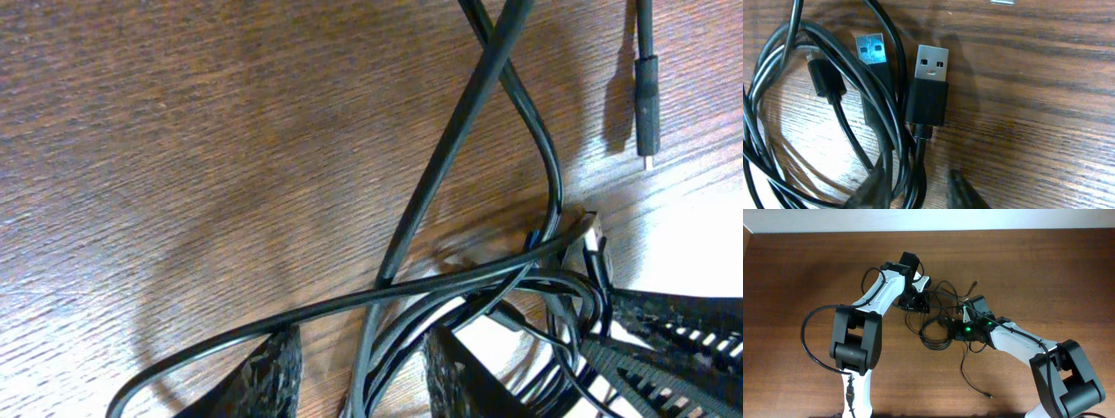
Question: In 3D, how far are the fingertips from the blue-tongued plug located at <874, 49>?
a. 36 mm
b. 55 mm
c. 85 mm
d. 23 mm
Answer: b

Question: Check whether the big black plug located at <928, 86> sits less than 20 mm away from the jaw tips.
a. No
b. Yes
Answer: a

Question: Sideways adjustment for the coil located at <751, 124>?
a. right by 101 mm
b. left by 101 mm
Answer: b

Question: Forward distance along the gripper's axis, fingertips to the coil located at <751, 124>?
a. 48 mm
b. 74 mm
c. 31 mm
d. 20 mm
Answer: a

